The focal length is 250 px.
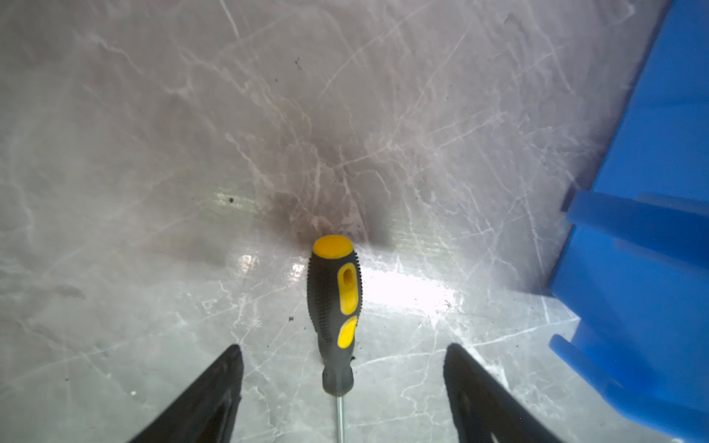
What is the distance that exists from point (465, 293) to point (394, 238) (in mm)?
53

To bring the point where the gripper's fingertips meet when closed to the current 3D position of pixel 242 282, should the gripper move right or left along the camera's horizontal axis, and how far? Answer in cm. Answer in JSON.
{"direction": "left", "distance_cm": 5.4}

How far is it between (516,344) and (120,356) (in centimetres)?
22.7

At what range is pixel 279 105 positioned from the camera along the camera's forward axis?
0.107 meters

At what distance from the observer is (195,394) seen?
0.227 ft

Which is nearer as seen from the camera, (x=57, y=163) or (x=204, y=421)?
(x=204, y=421)

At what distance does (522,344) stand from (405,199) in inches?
4.73

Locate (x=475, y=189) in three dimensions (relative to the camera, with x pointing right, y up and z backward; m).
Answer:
(0.063, 0.013, -0.122)

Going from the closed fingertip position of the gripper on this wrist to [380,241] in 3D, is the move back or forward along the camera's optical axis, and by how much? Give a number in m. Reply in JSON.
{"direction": "forward", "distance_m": 0.034}

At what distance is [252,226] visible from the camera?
12.1 centimetres

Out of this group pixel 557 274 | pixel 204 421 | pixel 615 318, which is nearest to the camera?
pixel 204 421

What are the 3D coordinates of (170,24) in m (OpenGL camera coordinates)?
(-0.069, 0.070, -0.096)

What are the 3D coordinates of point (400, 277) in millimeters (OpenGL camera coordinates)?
(28, -30, -134)

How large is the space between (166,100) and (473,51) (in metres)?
0.131

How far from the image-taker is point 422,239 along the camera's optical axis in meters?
0.128

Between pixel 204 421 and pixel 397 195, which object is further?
pixel 397 195

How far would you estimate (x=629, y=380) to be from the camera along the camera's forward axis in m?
0.094

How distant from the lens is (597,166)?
0.124 meters

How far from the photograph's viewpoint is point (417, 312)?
141 millimetres

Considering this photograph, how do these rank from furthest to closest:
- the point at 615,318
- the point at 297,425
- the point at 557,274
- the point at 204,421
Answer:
the point at 297,425 → the point at 557,274 → the point at 615,318 → the point at 204,421

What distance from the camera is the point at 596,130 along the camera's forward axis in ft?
0.392

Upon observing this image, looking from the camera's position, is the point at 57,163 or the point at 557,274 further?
the point at 557,274

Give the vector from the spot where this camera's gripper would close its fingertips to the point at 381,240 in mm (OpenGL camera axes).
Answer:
(18, 40, -34)

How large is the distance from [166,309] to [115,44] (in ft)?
0.369

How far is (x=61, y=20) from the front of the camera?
0.093m

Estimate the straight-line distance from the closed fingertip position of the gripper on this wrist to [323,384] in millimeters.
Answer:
54

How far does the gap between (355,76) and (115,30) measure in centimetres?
9.4
